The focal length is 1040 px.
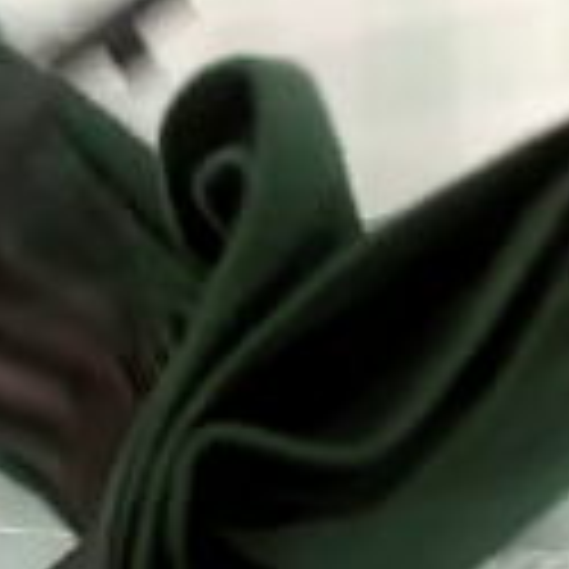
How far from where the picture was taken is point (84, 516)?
44.1 cm

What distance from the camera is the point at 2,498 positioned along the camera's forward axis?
1.627 ft

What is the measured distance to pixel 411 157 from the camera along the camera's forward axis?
440mm

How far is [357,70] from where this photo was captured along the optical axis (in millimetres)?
457

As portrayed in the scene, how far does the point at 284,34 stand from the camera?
0.475 meters

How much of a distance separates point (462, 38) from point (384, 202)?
71 mm

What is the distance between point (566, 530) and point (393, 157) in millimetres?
161

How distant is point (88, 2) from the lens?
1.721ft

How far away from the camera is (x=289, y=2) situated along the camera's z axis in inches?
18.75

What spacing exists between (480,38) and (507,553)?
0.202 m

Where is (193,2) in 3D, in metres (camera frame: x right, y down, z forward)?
(-0.043, -0.133, 0.498)

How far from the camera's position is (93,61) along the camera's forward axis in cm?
51.7

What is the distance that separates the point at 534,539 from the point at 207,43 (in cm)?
26.0

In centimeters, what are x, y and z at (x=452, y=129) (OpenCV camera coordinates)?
(6.6, -6.2, 43.4)

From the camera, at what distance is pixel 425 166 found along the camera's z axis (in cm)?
43.7

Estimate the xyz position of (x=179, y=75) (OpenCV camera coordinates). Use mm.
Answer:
(-49, -99, 495)

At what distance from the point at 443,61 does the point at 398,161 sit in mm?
44
